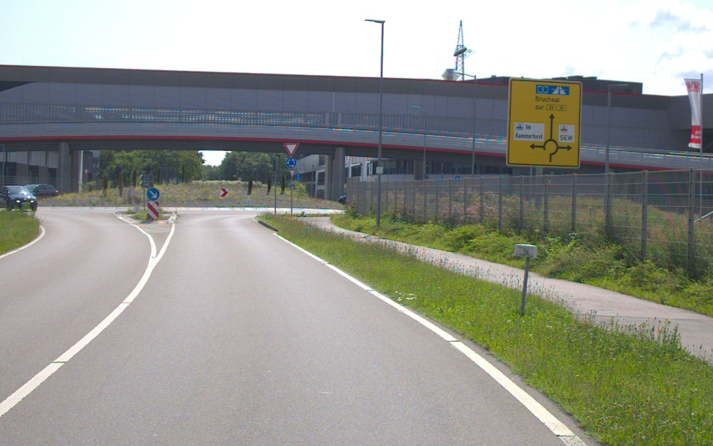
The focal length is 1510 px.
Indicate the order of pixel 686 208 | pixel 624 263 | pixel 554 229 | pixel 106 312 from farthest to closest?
pixel 554 229 → pixel 624 263 → pixel 686 208 → pixel 106 312

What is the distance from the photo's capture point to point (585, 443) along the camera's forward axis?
30.0 feet

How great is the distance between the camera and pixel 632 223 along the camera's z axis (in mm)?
29143

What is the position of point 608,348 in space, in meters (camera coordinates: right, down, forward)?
(2.24, 1.11, 13.43)

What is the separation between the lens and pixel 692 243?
25.4 m

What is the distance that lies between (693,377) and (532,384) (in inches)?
49.9

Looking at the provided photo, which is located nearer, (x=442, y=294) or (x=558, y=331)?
(x=558, y=331)

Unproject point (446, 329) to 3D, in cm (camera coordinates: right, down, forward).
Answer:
(98, 115, 1643)

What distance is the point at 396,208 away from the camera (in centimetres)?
6298

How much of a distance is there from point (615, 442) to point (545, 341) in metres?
5.52

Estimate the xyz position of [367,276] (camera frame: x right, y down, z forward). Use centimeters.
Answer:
(18, 92, 2595)

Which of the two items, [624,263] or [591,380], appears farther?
[624,263]

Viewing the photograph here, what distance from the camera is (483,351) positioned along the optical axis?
14.2 m

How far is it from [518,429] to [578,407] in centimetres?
120

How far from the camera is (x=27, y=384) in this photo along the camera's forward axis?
11.9m

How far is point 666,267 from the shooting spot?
82.9 feet

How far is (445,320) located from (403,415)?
7.12m

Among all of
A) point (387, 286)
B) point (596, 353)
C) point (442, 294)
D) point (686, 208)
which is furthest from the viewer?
point (686, 208)

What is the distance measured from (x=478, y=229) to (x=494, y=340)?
82.6 ft

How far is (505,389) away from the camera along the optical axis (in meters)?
11.6

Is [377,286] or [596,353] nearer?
[596,353]

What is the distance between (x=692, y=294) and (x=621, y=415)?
13.5 m

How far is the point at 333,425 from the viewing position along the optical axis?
9.92 meters
